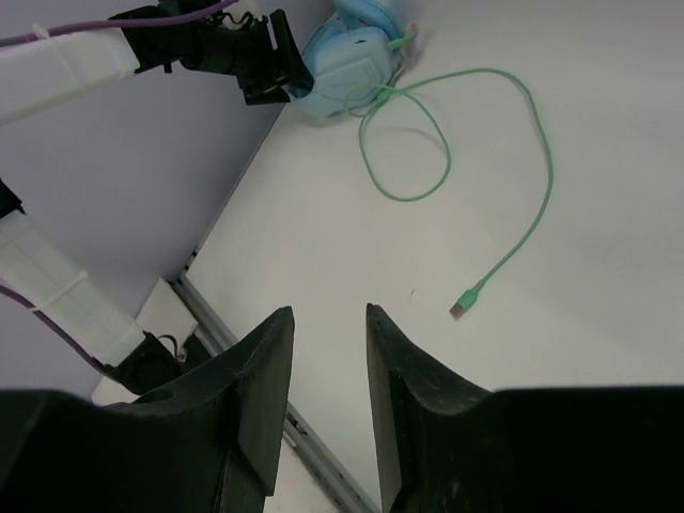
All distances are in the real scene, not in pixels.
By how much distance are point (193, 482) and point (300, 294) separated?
0.49 meters

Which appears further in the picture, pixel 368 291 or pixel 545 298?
pixel 368 291

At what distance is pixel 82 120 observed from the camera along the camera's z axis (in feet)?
2.04

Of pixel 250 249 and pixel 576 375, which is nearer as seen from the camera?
pixel 576 375

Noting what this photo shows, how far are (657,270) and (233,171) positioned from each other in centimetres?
67.3

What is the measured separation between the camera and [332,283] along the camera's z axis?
0.52m

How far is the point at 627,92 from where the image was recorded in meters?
0.37

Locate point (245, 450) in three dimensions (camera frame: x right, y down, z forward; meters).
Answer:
(-0.018, 0.035, 0.077)

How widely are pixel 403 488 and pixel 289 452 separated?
45.0 centimetres

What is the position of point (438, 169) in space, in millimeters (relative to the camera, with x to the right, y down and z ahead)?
(106, -102, 475)

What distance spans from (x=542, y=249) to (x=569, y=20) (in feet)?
0.83

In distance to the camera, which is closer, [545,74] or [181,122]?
[545,74]

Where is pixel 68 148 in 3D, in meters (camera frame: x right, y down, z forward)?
(-0.412, -0.167, 0.626)

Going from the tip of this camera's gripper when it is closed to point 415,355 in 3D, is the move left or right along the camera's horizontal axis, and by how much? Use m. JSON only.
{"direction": "right", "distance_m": 0.022}

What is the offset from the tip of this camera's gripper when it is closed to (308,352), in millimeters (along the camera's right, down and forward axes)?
(-37, 91, 354)

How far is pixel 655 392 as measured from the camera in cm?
3.4

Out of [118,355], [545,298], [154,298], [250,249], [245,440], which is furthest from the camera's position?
[154,298]

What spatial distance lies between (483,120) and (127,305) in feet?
2.22

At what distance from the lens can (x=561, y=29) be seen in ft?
1.43

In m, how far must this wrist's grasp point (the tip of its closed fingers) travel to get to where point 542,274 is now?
0.28

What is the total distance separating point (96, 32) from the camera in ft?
1.35

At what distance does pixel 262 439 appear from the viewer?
9.2 centimetres

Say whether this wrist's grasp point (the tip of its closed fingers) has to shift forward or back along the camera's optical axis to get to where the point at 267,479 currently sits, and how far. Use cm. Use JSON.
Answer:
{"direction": "back", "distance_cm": 5.1}

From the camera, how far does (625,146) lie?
357mm

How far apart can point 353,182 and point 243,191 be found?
249 mm

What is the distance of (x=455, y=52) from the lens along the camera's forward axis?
1.707 feet

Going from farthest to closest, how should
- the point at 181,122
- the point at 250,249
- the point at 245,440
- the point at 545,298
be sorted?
the point at 181,122, the point at 250,249, the point at 545,298, the point at 245,440
